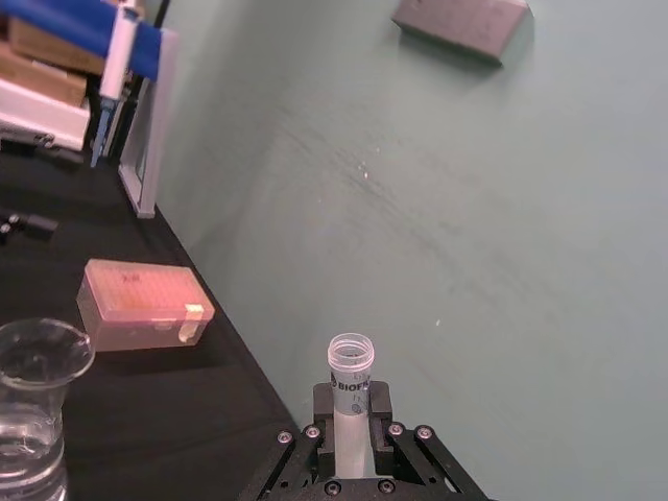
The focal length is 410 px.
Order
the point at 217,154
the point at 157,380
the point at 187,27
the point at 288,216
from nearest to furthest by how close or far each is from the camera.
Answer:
the point at 157,380, the point at 288,216, the point at 217,154, the point at 187,27

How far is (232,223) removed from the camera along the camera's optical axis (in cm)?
114.9

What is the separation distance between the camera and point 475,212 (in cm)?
70.0

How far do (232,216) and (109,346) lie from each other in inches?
30.53

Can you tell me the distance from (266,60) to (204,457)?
1011 mm

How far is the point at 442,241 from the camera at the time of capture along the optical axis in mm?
737

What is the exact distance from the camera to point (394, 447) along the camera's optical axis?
0.435 feet

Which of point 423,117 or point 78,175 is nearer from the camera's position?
point 78,175

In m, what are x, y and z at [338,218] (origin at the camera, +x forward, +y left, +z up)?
(0.899, -0.013, 0.071)

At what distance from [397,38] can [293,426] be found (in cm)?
75.3

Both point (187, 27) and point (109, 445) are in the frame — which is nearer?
point (109, 445)

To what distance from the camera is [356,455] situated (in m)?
0.15

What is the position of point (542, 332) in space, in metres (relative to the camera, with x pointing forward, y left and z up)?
(0.619, -0.317, -0.123)

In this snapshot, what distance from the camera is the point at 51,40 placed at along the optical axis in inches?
55.84

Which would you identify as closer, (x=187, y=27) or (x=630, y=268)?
(x=630, y=268)

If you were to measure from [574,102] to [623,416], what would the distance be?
451 millimetres

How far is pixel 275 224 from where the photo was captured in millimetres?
1031

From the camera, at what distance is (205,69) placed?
129.5 cm

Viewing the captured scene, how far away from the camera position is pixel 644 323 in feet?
1.76

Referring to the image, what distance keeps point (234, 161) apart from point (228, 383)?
32.72 inches

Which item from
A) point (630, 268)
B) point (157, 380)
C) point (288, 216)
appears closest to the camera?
point (157, 380)

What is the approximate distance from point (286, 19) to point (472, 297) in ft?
2.78

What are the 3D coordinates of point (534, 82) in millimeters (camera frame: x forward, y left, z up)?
(650, -322, 269)
